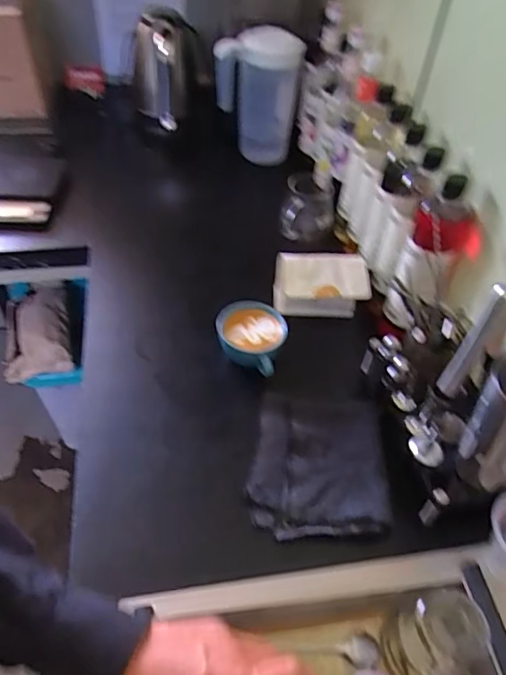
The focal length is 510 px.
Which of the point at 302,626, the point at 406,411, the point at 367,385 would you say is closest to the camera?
the point at 302,626

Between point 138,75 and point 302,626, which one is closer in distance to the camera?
point 302,626

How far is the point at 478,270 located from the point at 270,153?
65.6 cm

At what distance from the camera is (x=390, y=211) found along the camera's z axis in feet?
2.481

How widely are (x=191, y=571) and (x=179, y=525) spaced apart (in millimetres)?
57

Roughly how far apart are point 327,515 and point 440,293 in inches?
12.47

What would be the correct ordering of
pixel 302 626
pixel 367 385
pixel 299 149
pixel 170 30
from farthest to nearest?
pixel 299 149, pixel 170 30, pixel 367 385, pixel 302 626

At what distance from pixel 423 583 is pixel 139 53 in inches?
47.00

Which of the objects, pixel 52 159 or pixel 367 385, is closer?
pixel 367 385

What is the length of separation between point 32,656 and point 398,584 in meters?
0.378

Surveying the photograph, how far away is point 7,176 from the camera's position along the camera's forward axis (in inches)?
40.43

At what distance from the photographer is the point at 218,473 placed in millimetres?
647

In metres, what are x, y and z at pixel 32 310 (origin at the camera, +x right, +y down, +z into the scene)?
(-0.553, -0.069, 1.290)

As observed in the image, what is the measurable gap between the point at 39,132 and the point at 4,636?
3.591 feet

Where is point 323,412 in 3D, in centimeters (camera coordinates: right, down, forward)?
(9.6, 10.2, 70.2)

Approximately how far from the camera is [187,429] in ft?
2.262

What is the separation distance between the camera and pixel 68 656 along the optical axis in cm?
35.7

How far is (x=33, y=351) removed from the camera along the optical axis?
1.208 meters

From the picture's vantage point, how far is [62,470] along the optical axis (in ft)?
5.315

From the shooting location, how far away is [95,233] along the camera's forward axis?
0.937 m

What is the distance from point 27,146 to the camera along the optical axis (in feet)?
3.668

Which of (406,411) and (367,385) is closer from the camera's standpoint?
(406,411)

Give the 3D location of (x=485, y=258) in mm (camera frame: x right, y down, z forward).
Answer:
(282, -96, 622)
